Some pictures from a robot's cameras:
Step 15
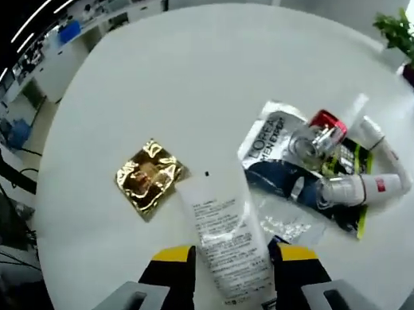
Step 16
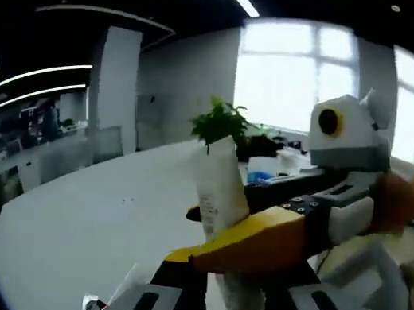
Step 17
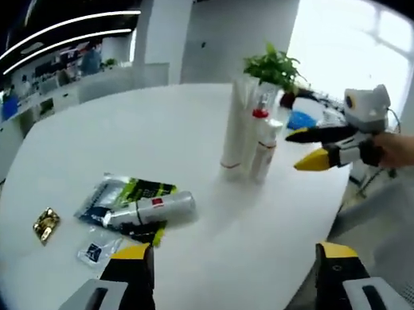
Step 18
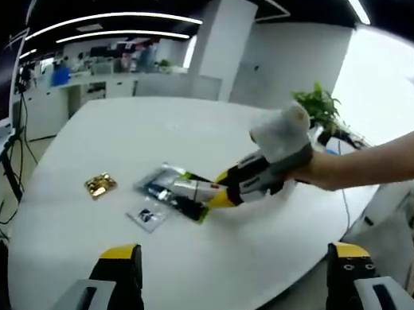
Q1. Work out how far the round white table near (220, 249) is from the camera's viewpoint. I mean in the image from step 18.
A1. Approx. 232 millimetres.

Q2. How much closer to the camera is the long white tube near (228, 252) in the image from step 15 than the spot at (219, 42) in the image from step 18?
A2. 2190 millimetres.

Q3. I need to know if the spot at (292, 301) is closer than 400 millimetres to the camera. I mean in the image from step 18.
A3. Yes.

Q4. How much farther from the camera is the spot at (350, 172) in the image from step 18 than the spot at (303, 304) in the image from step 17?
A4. 45 millimetres.

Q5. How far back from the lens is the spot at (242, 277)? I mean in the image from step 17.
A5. Approx. 160 millimetres.

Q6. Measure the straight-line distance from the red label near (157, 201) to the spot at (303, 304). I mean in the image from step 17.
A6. Approx. 238 millimetres.

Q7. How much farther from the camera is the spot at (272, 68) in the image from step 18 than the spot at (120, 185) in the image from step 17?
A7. 2314 millimetres.

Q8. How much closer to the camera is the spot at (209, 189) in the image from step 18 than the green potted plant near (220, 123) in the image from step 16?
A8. 664 millimetres.

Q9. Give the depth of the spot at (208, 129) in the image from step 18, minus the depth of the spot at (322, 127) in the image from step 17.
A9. 419 millimetres.

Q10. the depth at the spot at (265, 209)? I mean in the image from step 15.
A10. Approx. 133 millimetres.

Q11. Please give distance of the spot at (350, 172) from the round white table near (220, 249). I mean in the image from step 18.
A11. Approx. 225 millimetres.

